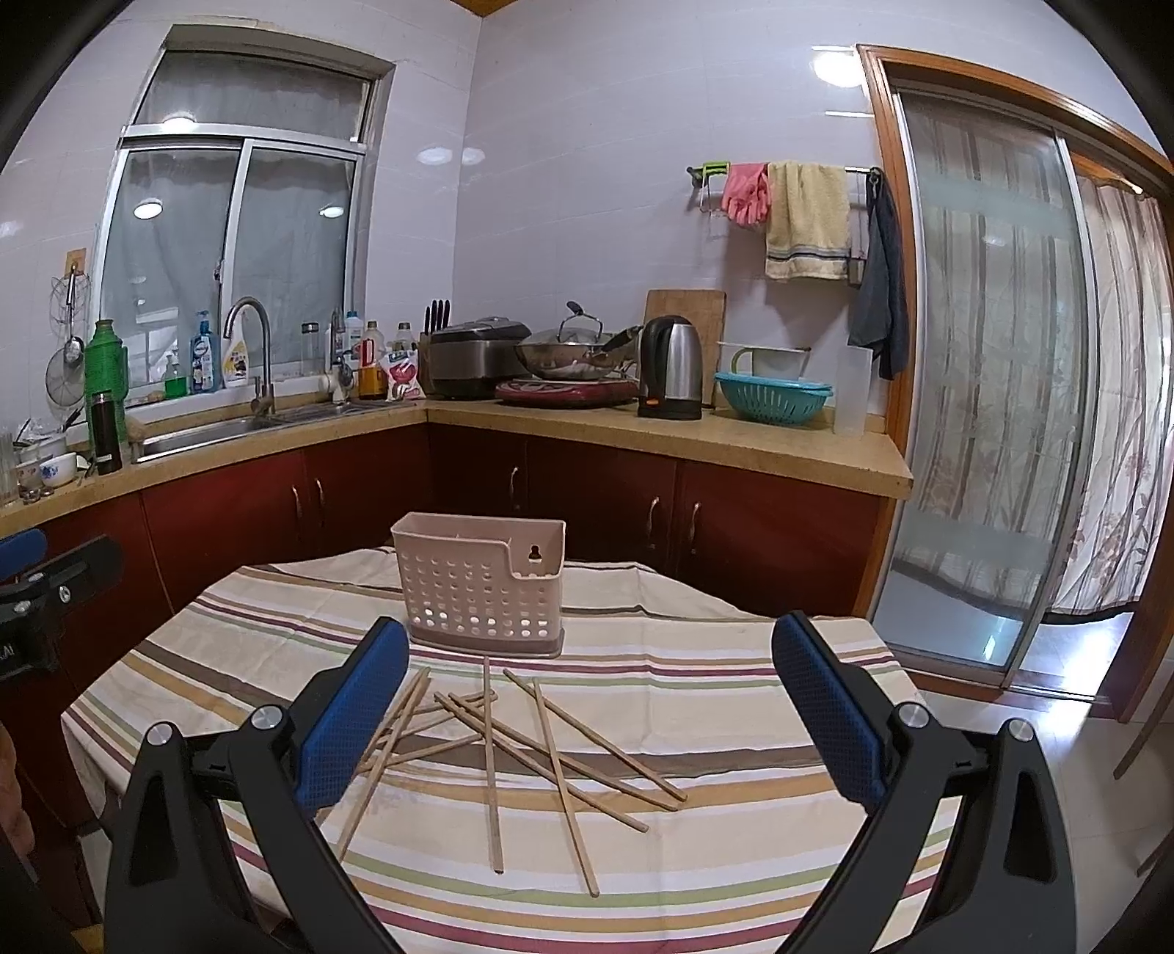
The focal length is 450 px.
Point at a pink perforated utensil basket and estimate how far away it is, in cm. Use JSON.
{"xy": [483, 581], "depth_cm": 45.4}
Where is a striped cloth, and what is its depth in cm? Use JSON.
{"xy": [662, 667], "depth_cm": 47.0}
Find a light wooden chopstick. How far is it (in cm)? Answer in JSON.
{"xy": [422, 684], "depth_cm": 42.1}
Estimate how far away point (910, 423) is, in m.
0.97
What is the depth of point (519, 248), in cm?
154.0
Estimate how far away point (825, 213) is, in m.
0.89
